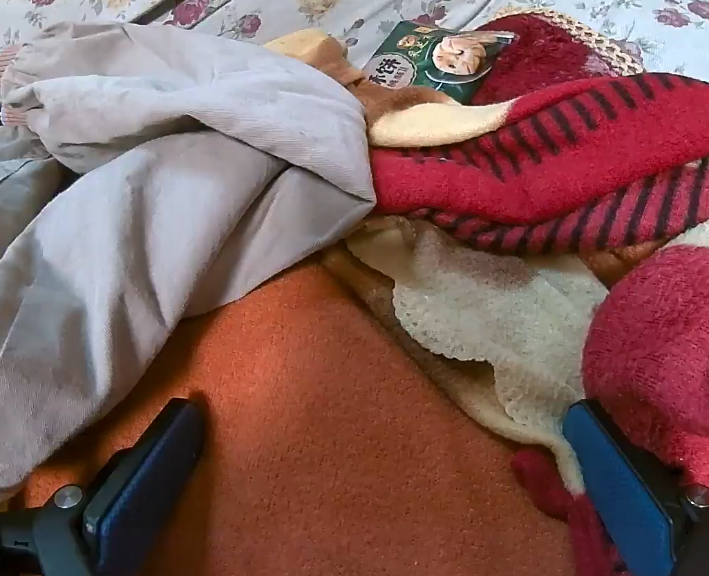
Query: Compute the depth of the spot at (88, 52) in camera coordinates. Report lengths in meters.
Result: Roughly 0.146 meters
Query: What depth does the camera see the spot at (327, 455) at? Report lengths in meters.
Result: Roughly 0.096 meters
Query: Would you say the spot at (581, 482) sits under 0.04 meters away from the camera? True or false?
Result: False
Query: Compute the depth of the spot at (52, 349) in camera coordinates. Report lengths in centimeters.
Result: Roughly 7.9 centimeters
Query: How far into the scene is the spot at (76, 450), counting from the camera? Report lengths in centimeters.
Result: Roughly 9.3 centimeters
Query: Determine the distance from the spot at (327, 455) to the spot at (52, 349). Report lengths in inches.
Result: Roughly 2.7 inches
